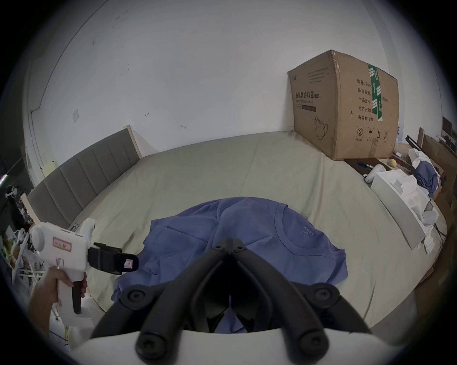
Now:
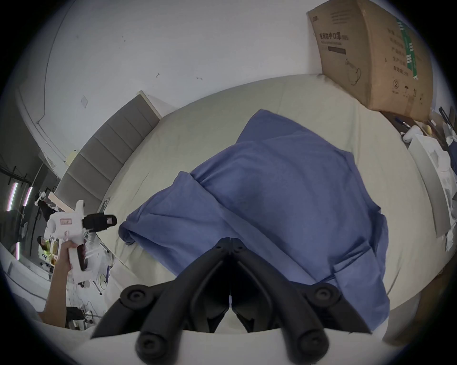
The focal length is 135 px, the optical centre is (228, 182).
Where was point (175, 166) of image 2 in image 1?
[151, 209]
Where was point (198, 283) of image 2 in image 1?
on the gripper
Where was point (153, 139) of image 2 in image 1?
[131, 177]
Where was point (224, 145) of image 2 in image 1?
[199, 196]
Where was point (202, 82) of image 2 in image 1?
[185, 130]
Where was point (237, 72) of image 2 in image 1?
[218, 126]
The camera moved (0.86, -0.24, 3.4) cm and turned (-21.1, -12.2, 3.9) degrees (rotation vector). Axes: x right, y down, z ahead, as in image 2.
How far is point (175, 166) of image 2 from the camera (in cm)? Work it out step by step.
In image 1: (151, 209)
Lens distortion: too large to triangulate
Depth by eye: about 45.8 cm
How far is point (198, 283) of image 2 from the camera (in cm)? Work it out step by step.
In image 1: it moves with the camera, so can't triangulate
Depth by eye: about 5.5 cm
